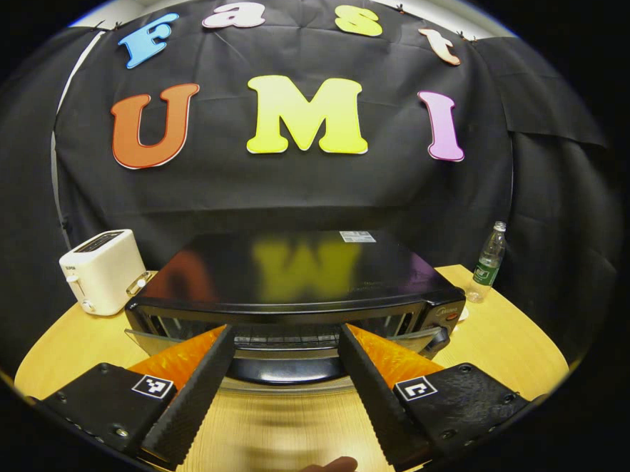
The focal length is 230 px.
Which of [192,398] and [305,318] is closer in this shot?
[192,398]

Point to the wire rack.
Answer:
(281, 338)

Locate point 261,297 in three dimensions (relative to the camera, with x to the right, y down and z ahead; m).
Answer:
(-0.040, 0.054, 0.165)

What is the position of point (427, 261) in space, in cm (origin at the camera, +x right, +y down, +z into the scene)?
(38.0, 9.4, 69.5)

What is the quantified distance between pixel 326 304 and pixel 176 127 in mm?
593

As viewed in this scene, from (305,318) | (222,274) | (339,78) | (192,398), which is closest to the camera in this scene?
(192,398)

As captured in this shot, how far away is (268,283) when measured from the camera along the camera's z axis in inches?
7.39

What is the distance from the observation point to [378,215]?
604 mm

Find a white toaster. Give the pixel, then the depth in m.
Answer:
(104, 270), 0.285 m

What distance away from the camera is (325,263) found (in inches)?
8.99

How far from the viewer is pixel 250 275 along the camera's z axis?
0.20 metres

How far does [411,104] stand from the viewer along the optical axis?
53.2 cm

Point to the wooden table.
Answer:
(495,334)

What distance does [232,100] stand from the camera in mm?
455

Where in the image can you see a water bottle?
[486,263]

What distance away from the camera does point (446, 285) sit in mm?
183

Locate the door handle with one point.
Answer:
(285, 370)

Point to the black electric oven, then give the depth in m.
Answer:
(295, 270), 0.211 m

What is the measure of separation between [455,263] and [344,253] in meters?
0.69

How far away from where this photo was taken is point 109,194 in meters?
0.44

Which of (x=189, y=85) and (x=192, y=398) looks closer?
(x=192, y=398)

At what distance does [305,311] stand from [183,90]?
660 millimetres

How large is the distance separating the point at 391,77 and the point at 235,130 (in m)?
0.51
